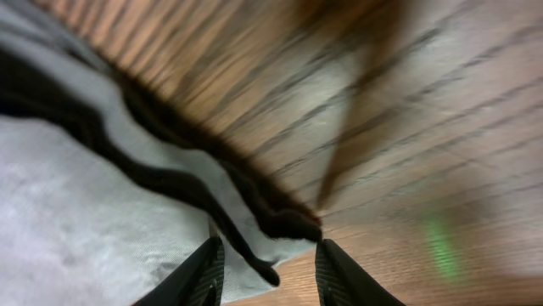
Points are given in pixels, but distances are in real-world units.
From point x=206, y=132 to point x=352, y=223 it is 6.5 cm.
Relative to the camera, point x=88, y=65 sits at a depth of 6.3 cm.
From where the picture was taken, point x=312, y=173 is about 8.6 cm away.
The camera sees point x=206, y=132 at a depth of 7.8 cm.
